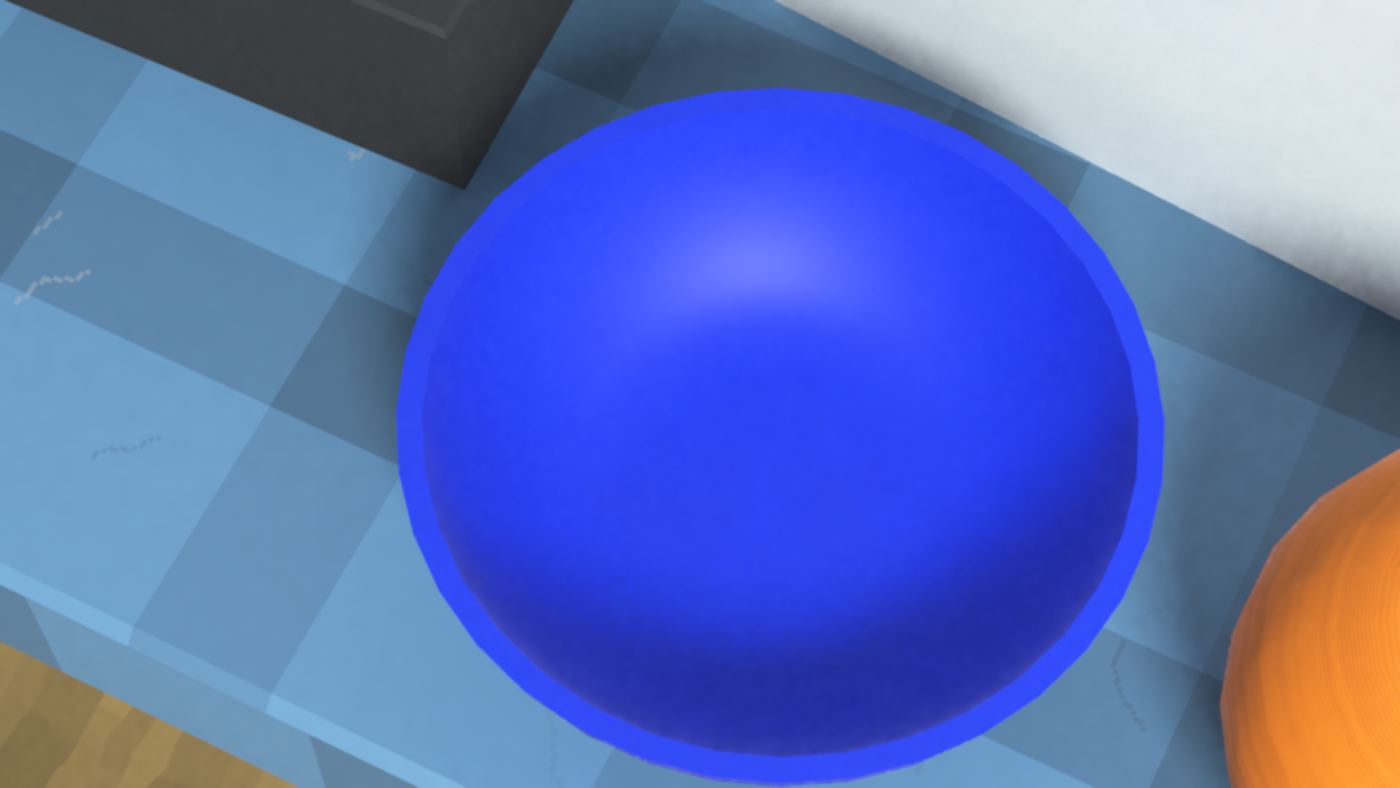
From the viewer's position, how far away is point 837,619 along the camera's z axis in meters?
0.372

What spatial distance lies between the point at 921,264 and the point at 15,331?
0.116m

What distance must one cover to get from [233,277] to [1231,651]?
138mm

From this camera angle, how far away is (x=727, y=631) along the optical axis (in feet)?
1.217

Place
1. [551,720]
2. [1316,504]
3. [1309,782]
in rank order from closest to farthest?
[1309,782]
[1316,504]
[551,720]

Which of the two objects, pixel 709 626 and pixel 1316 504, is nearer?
pixel 1316 504

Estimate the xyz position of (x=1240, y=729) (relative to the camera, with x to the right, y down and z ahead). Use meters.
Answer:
(0.059, 0.036, 0.334)

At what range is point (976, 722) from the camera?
34.1cm

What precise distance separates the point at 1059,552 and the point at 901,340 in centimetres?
3.7

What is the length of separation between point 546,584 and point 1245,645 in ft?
0.278

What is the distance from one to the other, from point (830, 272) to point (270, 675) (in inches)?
3.39

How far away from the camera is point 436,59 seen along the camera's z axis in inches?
14.72

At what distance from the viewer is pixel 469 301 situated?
368mm

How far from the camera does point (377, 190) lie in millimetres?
402

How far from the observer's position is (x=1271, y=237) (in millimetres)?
396

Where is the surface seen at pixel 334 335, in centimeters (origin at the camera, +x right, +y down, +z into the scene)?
(-4.7, -0.7, 39.3)

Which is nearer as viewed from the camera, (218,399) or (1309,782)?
(1309,782)

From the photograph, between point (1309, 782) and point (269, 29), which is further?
point (269, 29)

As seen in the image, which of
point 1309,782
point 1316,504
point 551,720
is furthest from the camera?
point 551,720

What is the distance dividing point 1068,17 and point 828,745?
0.316 feet

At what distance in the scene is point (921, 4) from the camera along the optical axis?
0.396m

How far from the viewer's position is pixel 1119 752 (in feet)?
1.210

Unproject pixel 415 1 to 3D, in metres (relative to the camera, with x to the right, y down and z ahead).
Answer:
(-0.034, -0.047, 0.370)
